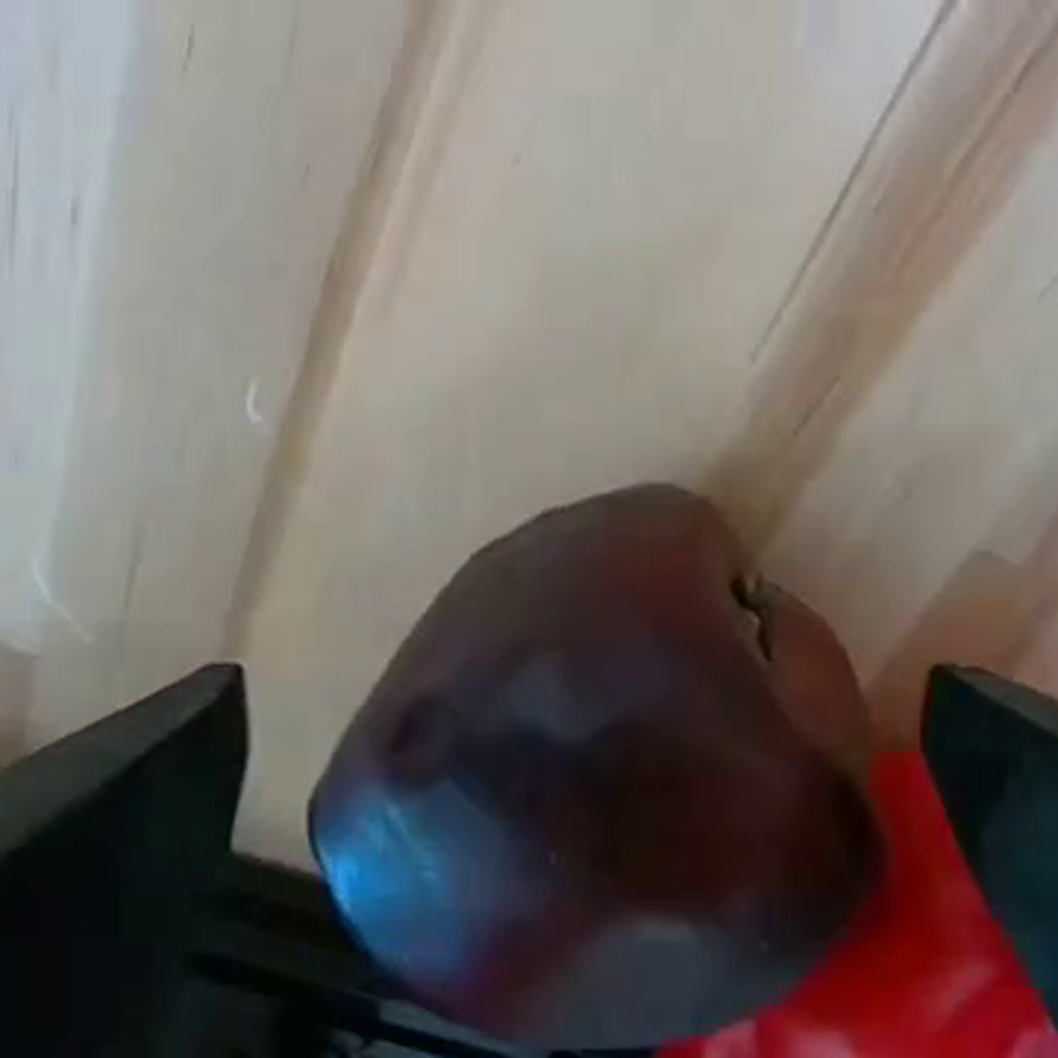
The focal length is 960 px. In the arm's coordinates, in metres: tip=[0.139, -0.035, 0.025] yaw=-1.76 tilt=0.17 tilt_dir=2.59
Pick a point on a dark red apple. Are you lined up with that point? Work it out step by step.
Dark red apple: at (592, 771)
Where the gripper would land: (592, 703)
Offset right in the picture ≈ 0.000 m
Offset up in the picture ≈ -0.003 m
Picture right, in the arm's axes = (cos(yaw), sin(yaw)) = (cos(-1.76), sin(-1.76)) = (-0.188, -0.982)
Picture up, in the arm's axes = (-sin(yaw), cos(yaw)) = (0.982, -0.188)
Move = offset right * picture right + offset up * picture up = 0.000 * (-0.188, -0.982) + (-0.003) * (0.982, -0.188) = (-0.003, 0.001) m
Goal = tip + move = (0.139, -0.035) + (-0.003, 0.001) = (0.136, -0.034) m
Distance to move = sqrt((-0.003)^2 + 0.001^2) = 0.003 m
Lined up (within 0.02 m)? 0.003 < 0.02, so yes
